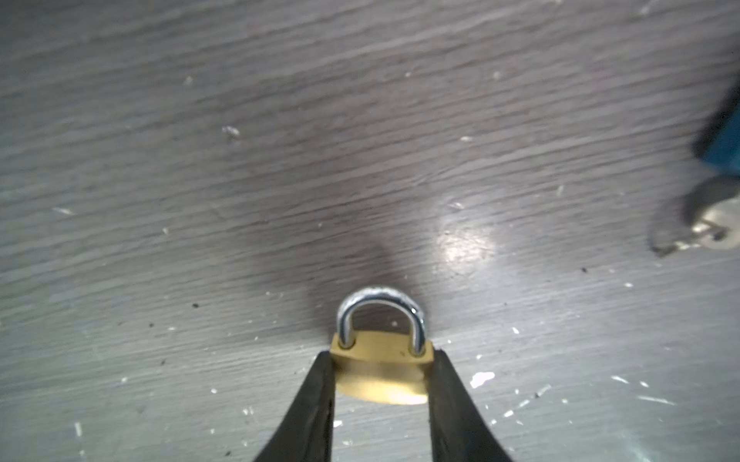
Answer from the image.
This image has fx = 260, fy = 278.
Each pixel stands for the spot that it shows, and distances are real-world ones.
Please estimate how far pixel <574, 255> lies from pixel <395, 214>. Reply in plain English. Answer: Straight-line distance, pixel <574, 255> to pixel <395, 214>: 0.068 m.
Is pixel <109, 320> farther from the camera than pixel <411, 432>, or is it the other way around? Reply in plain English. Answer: Of pixel <109, 320> and pixel <411, 432>, the more distant from the viewpoint is pixel <411, 432>.
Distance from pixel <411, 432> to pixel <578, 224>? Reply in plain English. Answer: Straight-line distance, pixel <578, 224> to pixel <411, 432>: 0.116 m.
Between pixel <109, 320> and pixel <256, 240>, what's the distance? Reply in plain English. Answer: The distance separating pixel <109, 320> and pixel <256, 240> is roughly 0.067 m.
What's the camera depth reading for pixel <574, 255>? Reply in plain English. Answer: Pixel <574, 255> sits 0.094 m from the camera.
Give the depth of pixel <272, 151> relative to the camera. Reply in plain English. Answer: The z-distance from the camera to pixel <272, 151> is 0.078 m.
